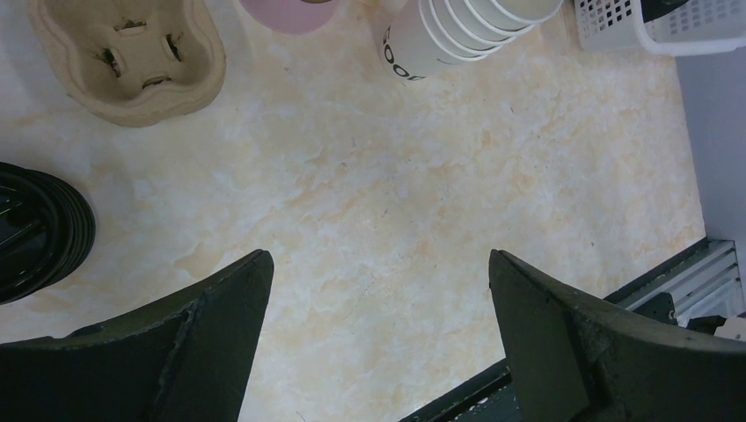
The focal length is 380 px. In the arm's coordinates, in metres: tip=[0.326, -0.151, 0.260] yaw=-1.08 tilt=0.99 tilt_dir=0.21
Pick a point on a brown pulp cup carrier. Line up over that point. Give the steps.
Brown pulp cup carrier: pixel (135, 53)
Where the gripper would land: (282, 243)
Offset right in the image: about -0.123 m
Offset up in the image: about 0.151 m
Image right, in the arm's axes = (cos(yaw), sin(yaw)) = (cos(-1.08), sin(-1.08)) = (0.471, -0.882)
Image up, in the arm's axes = (-sin(yaw), cos(yaw)) = (0.882, 0.471)
Move = offset right * image right + offset up * image up = -0.123 * (0.471, -0.882) + 0.151 * (0.882, 0.471) = (0.075, 0.180) m
New position = tip + move = (0.326, -0.151) + (0.075, 0.180) = (0.401, 0.029) m
Distance to move = sqrt(0.075^2 + 0.180^2) = 0.195 m
Lined up before moving (within 0.02 m)? 0.195 >= 0.02, so no
